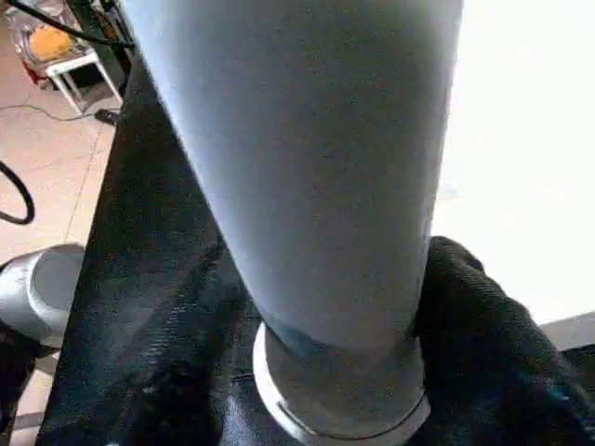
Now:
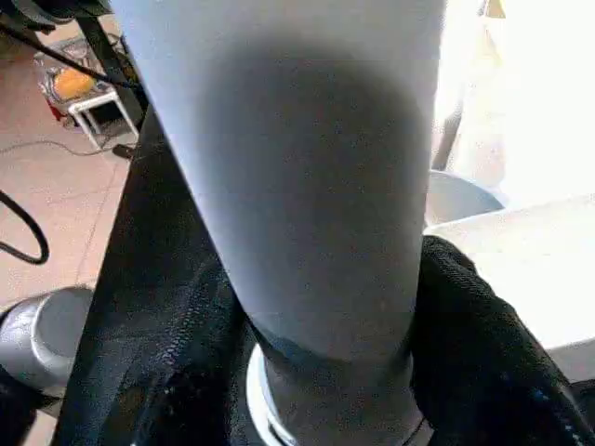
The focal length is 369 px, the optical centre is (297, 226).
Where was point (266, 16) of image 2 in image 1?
out of view
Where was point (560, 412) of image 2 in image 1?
on the gripper
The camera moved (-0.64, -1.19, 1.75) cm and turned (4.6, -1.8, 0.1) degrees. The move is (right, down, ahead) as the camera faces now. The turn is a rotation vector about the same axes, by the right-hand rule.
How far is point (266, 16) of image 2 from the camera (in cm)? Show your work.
Same point in image 1: out of view, so can't triangulate
Depth ≈ 4.1 cm
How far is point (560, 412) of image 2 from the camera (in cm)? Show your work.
Same point in image 1: it moves with the camera, so can't triangulate
Depth ≈ 5.7 cm
